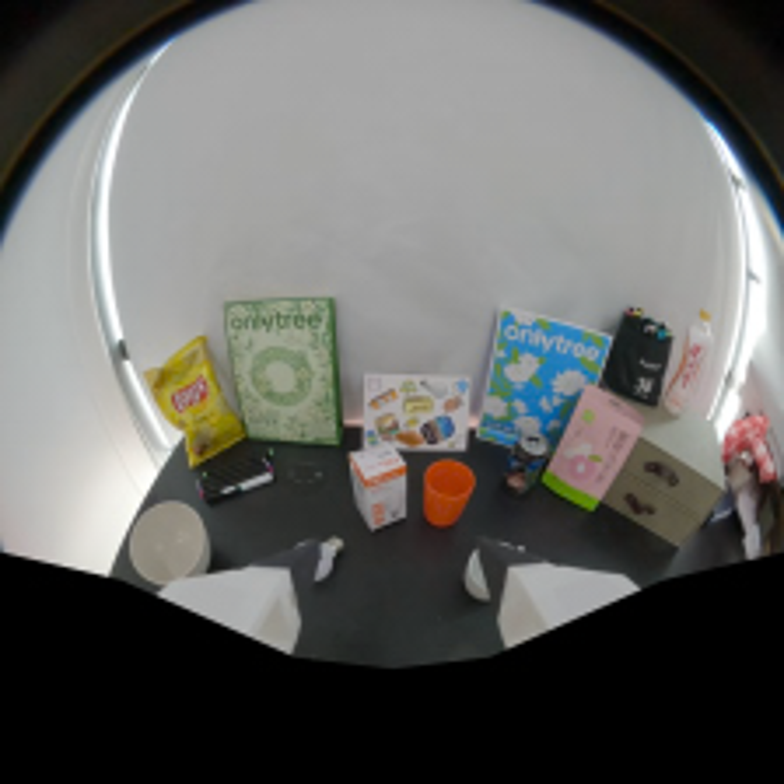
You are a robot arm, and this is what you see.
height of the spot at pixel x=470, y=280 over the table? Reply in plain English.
It's 32.7 cm up.
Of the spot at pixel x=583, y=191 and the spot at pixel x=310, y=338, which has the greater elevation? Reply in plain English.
The spot at pixel x=583, y=191 is higher.
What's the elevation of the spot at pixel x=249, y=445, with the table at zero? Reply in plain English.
Its height is 0.0 cm.
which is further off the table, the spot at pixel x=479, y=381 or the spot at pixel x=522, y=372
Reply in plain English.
The spot at pixel x=522, y=372 is higher.
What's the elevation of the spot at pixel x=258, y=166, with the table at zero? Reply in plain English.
It's 53.2 cm up.
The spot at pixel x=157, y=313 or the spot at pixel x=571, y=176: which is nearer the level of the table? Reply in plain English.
It's the spot at pixel x=157, y=313.
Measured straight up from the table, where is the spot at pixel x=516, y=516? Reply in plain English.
Its height is 0.0 cm.
